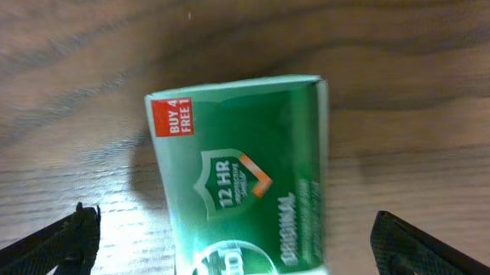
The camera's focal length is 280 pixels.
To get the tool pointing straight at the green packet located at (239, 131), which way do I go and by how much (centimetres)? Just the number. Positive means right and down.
0.2, -3.8
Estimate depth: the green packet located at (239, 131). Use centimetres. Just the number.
8.0
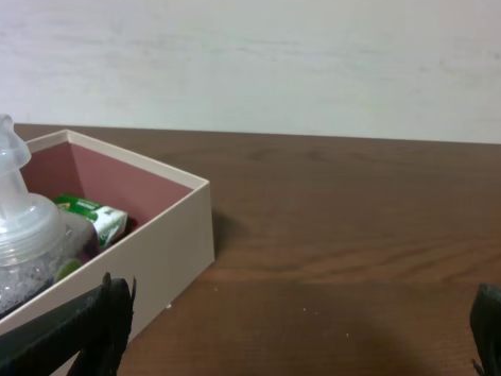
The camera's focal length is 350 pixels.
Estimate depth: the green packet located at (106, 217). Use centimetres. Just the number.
34.1
